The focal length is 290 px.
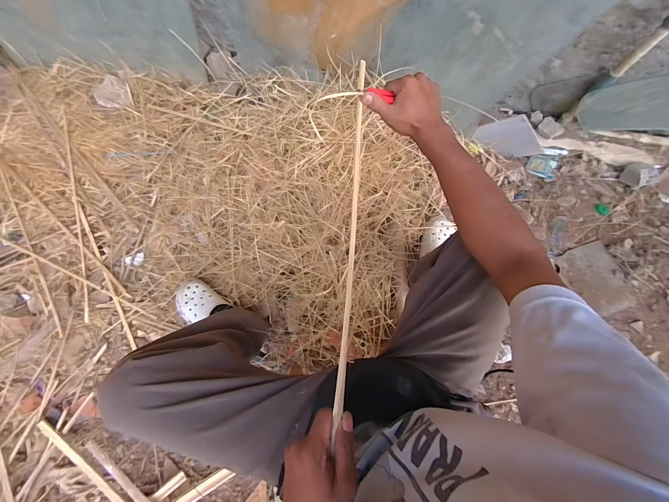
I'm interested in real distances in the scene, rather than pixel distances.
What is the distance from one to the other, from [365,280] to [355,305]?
8.0cm

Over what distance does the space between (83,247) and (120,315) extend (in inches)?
9.28

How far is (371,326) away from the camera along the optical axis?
0.840 meters

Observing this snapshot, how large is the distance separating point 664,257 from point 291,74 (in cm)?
131.7

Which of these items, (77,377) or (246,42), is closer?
(77,377)

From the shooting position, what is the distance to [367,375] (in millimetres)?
473

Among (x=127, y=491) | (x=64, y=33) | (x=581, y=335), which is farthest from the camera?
(x=64, y=33)

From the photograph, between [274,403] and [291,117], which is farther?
[291,117]

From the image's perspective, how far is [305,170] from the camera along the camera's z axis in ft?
2.946

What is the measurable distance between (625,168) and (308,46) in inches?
42.70

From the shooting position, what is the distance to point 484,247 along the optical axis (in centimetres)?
41.2

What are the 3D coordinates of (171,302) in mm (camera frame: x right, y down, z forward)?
(-487, 153, 872)

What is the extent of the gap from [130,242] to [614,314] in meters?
1.498

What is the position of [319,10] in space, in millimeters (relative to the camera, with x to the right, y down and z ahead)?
(-44, -689, 839)

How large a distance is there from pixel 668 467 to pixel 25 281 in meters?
1.292

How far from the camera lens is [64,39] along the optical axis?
0.919 meters

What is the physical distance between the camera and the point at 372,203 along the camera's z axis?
846mm

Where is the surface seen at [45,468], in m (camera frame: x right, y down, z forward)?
(-0.742, 0.559, 0.750)

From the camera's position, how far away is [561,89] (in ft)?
2.854

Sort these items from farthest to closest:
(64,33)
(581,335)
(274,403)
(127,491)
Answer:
1. (64,33)
2. (127,491)
3. (274,403)
4. (581,335)

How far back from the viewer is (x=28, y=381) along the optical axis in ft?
2.584

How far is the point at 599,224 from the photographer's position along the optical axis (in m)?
0.965

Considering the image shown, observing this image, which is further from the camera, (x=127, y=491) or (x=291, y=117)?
(x=291, y=117)
